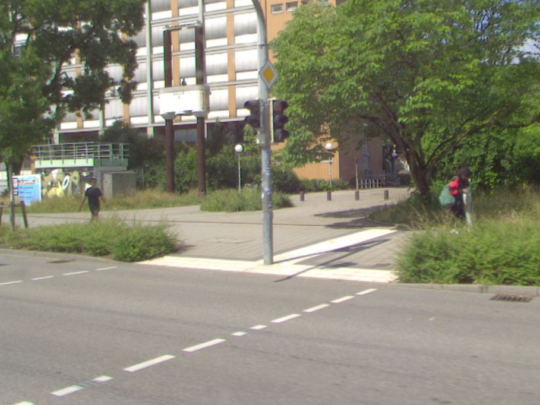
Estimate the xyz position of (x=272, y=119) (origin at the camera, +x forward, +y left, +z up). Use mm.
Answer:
(11306, -69, 1556)

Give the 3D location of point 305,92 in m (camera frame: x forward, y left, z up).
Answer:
(17.86, -1.11, 3.25)

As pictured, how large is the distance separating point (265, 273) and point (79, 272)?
3.69m

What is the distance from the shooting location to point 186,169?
137ft

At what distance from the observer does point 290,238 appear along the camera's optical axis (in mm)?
15275

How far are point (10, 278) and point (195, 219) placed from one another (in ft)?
37.6

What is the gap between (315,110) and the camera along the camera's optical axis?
49.7 ft

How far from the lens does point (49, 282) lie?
10373 millimetres

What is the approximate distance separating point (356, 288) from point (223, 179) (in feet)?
102

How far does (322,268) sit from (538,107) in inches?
327

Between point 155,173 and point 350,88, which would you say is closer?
point 350,88

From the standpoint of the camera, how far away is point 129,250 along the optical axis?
1308 centimetres

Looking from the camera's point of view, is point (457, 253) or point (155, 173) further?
point (155, 173)

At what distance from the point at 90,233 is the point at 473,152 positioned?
17.4m

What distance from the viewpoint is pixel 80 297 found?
28.8 feet

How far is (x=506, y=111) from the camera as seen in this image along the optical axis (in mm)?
16881

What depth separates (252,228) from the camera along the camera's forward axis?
1818cm

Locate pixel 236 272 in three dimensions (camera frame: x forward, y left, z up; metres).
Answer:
(11.02, 0.61, -1.25)

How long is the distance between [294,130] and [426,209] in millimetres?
5944

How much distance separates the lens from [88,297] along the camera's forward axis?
8827mm

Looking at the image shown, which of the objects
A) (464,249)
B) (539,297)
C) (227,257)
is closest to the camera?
(539,297)

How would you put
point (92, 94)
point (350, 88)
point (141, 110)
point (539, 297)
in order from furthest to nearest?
point (141, 110), point (92, 94), point (350, 88), point (539, 297)

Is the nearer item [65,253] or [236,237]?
[65,253]
